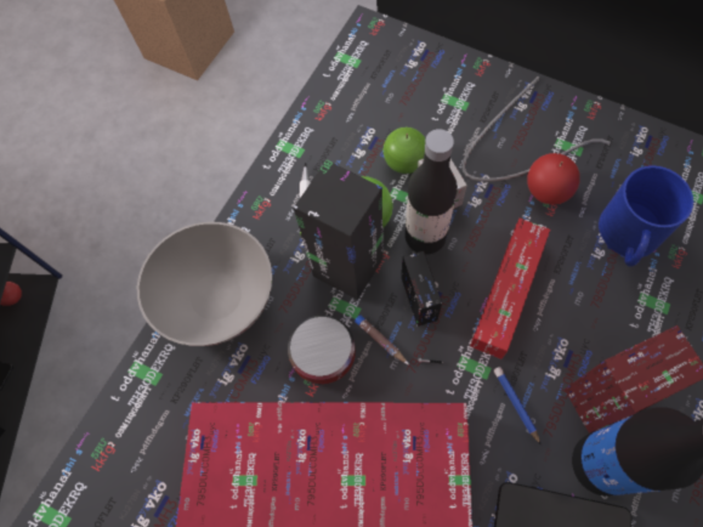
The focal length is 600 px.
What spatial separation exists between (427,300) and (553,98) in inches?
17.05

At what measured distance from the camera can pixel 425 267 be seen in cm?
75.2

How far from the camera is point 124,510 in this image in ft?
2.38

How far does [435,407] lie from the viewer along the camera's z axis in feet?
2.32

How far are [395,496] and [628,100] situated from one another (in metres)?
0.80

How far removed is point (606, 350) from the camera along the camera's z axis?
2.526ft

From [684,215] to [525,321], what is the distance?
25.0 cm

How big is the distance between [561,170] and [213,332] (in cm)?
51.9

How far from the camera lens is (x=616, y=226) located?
0.79 metres

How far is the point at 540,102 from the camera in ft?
3.06

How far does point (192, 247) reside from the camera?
83.0 centimetres

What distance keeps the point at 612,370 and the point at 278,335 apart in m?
0.42

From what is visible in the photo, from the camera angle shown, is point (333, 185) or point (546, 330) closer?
point (333, 185)

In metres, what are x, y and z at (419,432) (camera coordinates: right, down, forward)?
(0.081, 0.200, 0.696)

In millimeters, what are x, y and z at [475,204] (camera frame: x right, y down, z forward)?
(182, -87, 867)

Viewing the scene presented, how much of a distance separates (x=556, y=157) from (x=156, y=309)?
57.8 cm

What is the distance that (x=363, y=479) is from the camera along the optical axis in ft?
2.23

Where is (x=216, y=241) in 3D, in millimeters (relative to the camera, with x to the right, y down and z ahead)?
(-182, -30, 831)

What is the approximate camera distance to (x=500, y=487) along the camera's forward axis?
0.70 m
